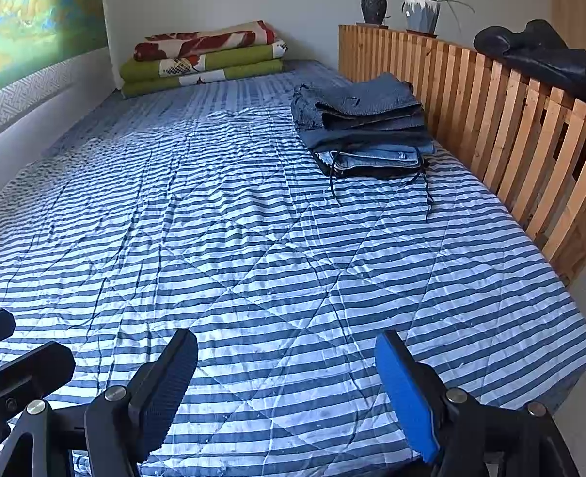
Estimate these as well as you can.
Looking at this photo, what's the depth of the spot at pixel (219, 316) (centimetres)? Round it. Just the number.
=> 35
Which is farther out, the spot at pixel (328, 345) or the spot at pixel (103, 58)?
=> spot at pixel (103, 58)
Tell me how far into the scene the spot at pixel (441, 350) sits, measured from the camera. [centimetres] Round it. Just the number.
=> 30
